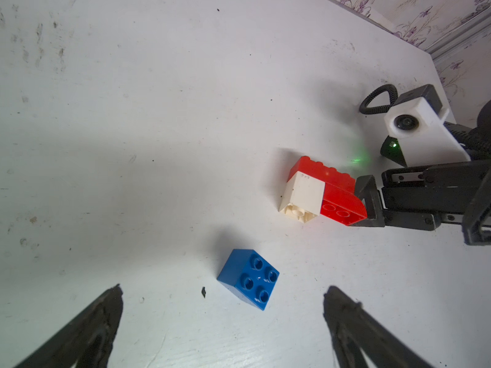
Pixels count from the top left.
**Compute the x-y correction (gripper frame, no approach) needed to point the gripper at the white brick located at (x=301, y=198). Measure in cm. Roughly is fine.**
9 centimeters to the right; 3 centimeters down

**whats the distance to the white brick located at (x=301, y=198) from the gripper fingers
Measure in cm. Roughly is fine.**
16 centimeters

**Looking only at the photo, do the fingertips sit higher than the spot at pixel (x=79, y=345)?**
yep

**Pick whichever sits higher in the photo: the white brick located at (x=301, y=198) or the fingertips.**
the white brick located at (x=301, y=198)

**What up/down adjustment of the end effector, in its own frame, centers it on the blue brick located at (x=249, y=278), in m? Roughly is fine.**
0.05 meters down

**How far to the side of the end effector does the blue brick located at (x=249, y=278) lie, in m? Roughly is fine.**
0.02 meters to the right

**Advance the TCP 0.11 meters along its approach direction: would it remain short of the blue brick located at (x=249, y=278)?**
nope

